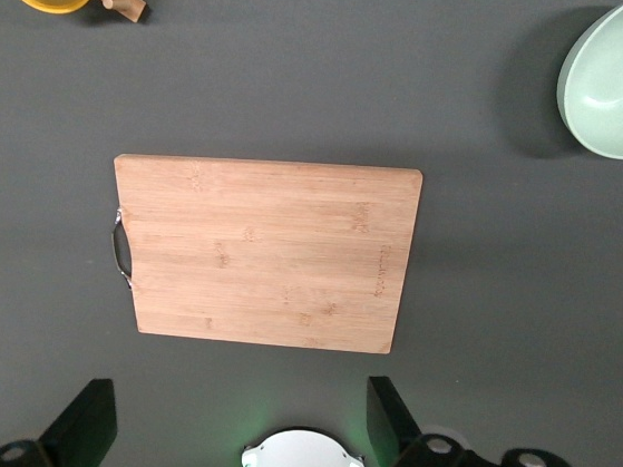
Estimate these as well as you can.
Which way must you shift to be aligned with the pale green bowl at (590, 93): left or right?
right
How much higher or lower than the tool line is the wooden cutting board at (274, 253), as seen by the wrist camera? No need to be exact.
up by 2 centimeters
Is the wooden cutting board at (274, 253) further left than the gripper is?
no
